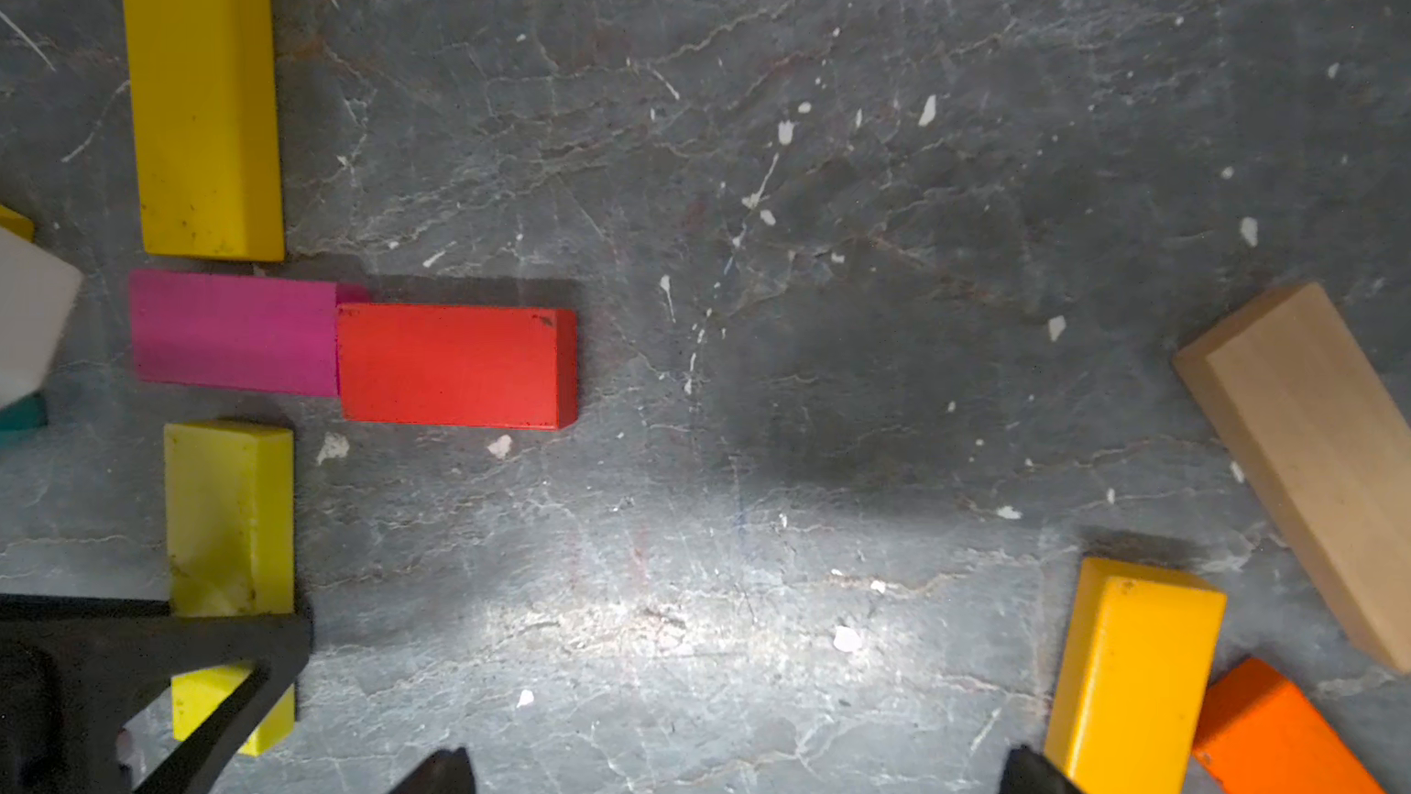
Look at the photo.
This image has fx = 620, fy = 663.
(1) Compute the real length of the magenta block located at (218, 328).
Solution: About 5.8 cm.
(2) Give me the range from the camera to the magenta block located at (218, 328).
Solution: It's roughly 16.4 cm from the lens.
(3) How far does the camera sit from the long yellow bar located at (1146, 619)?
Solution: Roughly 15.5 cm from the viewpoint.
